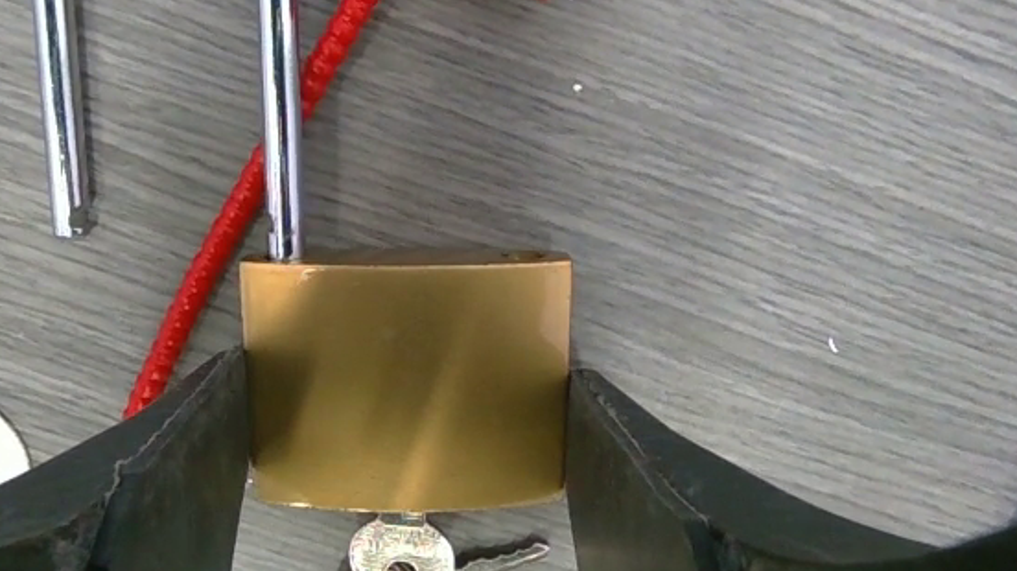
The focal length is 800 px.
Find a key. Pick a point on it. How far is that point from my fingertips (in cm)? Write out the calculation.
Where the fingertips would meet: at (409, 380), depth ≈ 14.9 cm
Key: at (397, 540), depth ≈ 15.7 cm
Forward = object depth - fingertip depth = 15.7 - 14.9 = 0.8 cm
Right of the fingertips ≈ -0.3 cm
Down from the fingertips ≈ 3.3 cm
Distance = √(forward² + right² + down²) = √(0.8² + (-0.3)² + 3.3²) = 3.4 cm
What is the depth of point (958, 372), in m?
0.154
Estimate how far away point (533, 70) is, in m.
0.142
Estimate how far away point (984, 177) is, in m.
0.146
